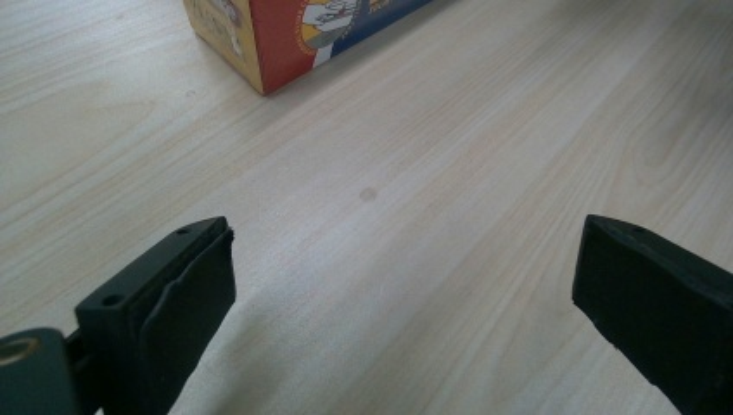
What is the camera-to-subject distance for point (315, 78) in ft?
0.550

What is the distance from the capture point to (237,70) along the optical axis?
0.525ft

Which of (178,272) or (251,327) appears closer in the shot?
(178,272)

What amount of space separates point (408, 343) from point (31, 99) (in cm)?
16.7

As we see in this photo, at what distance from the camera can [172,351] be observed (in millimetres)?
66

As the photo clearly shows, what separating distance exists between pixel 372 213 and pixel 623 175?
0.390 ft

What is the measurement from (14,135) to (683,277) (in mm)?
199

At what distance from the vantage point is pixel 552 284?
140mm

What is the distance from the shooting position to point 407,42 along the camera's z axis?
187 millimetres

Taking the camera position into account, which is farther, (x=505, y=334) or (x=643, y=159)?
(x=643, y=159)

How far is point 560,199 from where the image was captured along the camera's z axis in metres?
0.158

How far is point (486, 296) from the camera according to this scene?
13.4cm

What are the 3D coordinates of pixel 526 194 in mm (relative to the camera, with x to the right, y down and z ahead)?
(67, -6, 157)

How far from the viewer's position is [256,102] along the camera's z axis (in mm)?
157

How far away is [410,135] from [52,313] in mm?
138

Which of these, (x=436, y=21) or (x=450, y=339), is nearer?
(x=450, y=339)

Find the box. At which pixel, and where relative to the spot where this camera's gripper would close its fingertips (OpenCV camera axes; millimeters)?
[286,40], offset (-41, -73, 32)

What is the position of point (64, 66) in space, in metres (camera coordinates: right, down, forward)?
(-0.122, -0.057, 0.151)
